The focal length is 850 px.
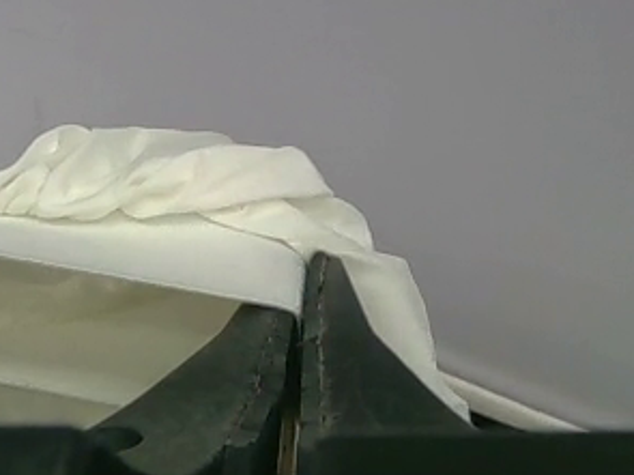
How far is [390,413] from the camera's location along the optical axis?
0.272 feet

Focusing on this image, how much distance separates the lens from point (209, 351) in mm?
103

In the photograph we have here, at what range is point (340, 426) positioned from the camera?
0.080m

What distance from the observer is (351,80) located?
0.298m

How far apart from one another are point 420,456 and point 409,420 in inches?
1.89

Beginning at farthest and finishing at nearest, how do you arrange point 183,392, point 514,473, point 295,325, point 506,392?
point 506,392
point 295,325
point 183,392
point 514,473

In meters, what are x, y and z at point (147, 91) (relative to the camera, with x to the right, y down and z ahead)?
(-0.065, -0.056, 0.323)

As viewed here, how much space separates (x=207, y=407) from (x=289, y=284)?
0.046 meters

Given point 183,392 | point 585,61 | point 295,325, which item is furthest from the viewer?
point 585,61

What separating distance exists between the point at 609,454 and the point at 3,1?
32.0 centimetres

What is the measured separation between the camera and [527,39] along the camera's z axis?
27.1cm

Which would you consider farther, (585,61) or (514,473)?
(585,61)

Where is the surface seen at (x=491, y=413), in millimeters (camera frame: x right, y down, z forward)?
(79, 80, 392)

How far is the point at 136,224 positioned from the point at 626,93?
0.629ft

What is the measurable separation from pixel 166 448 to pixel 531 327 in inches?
11.96

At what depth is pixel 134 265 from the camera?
0.137m

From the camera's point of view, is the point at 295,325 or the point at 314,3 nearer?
the point at 295,325

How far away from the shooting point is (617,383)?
1.199 ft

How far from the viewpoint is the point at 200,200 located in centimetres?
14.5

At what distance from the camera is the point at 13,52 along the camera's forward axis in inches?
12.80

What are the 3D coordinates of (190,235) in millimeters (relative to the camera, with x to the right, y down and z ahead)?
(-21, -1, 142)

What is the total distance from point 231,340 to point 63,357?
2.85 inches
